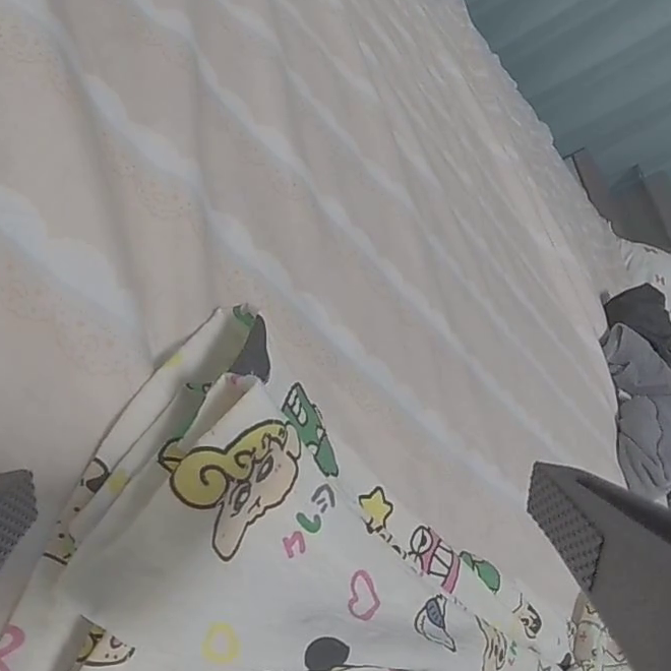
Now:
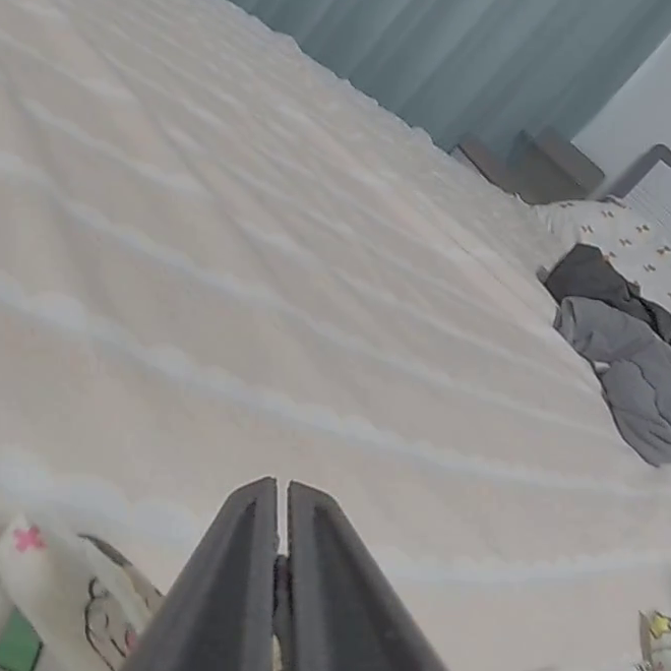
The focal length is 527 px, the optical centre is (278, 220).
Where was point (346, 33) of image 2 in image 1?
[510, 10]
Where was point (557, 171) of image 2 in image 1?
[654, 216]
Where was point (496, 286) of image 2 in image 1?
[566, 284]
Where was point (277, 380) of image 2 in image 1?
[396, 259]
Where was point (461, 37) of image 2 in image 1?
[615, 55]
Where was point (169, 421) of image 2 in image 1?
[327, 249]
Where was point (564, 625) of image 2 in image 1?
[525, 549]
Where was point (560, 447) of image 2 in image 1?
[568, 429]
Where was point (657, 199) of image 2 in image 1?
out of view
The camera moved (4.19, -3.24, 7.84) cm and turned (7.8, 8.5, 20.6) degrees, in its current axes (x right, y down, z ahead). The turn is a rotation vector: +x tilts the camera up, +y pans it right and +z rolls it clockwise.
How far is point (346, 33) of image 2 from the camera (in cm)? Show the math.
In image 1: (510, 10)
Lens distortion: too large to triangulate
Estimated depth ≈ 140.5 cm
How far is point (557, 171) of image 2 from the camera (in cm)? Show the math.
In image 1: (654, 216)
Lens distortion: too large to triangulate
Estimated depth ≈ 168.4 cm
